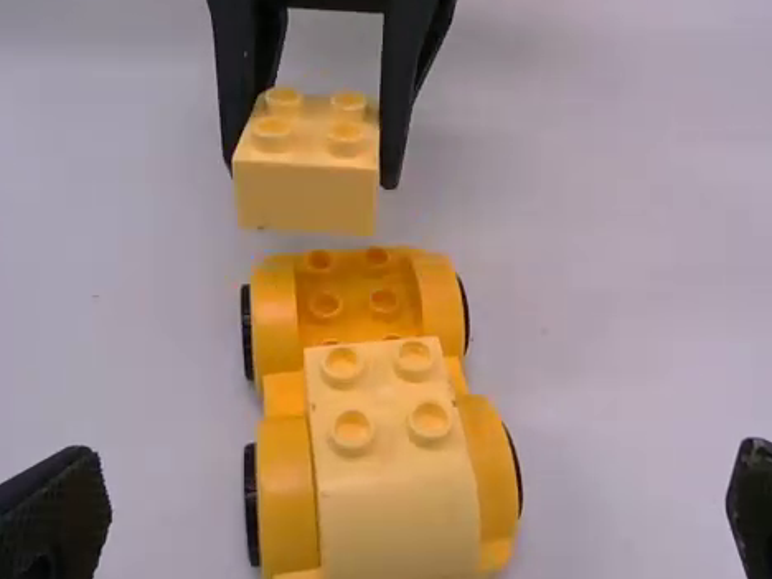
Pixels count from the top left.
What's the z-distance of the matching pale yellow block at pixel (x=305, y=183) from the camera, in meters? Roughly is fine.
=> Measured from the camera, the matching pale yellow block at pixel (x=305, y=183) is 0.14 m away.
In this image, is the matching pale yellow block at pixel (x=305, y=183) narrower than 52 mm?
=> Yes
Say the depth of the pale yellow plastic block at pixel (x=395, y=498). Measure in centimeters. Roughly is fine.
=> The distance from the camera to the pale yellow plastic block at pixel (x=395, y=498) is 13 cm.
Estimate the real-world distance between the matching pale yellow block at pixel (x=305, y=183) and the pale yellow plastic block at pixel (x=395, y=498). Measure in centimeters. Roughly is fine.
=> The Euclidean distance from the matching pale yellow block at pixel (x=305, y=183) to the pale yellow plastic block at pixel (x=395, y=498) measures 7 cm.
